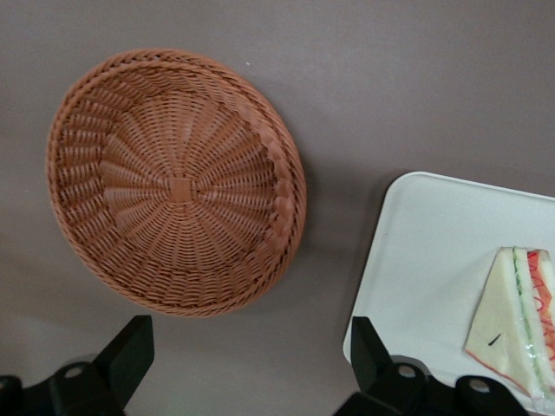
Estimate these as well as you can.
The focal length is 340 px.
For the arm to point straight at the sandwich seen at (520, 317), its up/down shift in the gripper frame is 8.2 cm down.
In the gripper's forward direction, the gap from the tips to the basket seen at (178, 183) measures 24.8 cm.
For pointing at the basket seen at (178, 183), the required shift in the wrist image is up.
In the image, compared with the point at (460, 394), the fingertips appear higher.
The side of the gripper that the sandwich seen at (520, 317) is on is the right.
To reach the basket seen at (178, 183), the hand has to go left.
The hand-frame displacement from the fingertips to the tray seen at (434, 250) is 19.1 cm right, 2.9 cm down and 22.1 cm forward.
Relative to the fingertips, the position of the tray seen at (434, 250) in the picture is higher.
